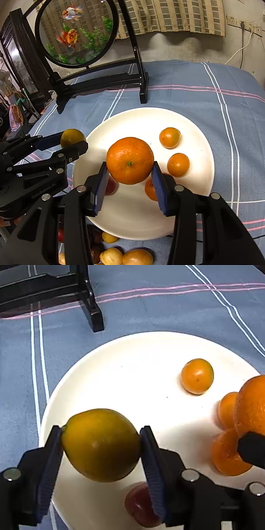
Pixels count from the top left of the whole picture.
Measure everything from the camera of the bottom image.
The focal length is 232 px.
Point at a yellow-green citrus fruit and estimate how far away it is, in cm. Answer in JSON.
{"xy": [101, 444], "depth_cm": 10.2}
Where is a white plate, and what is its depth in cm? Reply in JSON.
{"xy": [138, 355], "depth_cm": 26.5}
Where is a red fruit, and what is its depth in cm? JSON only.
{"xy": [140, 504], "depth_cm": 15.0}
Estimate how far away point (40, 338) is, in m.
0.32
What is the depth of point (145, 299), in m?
0.35
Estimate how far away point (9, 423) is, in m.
0.23
